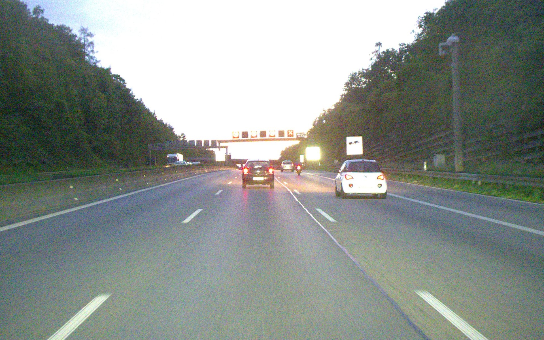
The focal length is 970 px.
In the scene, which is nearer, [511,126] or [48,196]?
[48,196]

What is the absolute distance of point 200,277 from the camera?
12.3m

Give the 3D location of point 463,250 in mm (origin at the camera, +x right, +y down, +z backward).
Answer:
(3158, 1350, -15830)

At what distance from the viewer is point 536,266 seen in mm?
13486

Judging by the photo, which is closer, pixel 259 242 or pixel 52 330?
pixel 52 330

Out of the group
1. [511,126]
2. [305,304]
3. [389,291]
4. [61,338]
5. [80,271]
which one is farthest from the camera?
[511,126]

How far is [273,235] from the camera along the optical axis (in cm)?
1871

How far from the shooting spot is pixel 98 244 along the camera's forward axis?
16938mm

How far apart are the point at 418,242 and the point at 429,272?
178 inches

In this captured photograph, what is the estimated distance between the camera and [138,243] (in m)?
17.0

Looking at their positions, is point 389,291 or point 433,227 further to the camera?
point 433,227

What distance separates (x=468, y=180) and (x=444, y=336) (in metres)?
42.0

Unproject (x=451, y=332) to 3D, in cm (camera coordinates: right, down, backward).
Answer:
(157, 143, -843)

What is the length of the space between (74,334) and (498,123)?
54570mm

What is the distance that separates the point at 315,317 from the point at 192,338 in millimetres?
1534

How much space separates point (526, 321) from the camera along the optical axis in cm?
910

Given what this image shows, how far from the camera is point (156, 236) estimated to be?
60.8 feet

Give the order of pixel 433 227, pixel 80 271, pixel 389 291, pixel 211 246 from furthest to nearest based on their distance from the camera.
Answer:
pixel 433 227 → pixel 211 246 → pixel 80 271 → pixel 389 291

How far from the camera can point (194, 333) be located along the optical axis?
847cm

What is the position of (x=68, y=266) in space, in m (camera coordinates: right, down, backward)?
(-2.84, 1.40, -13.67)

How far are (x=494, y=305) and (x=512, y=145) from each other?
156 ft

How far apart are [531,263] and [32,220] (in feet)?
42.8

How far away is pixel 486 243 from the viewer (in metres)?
17.0
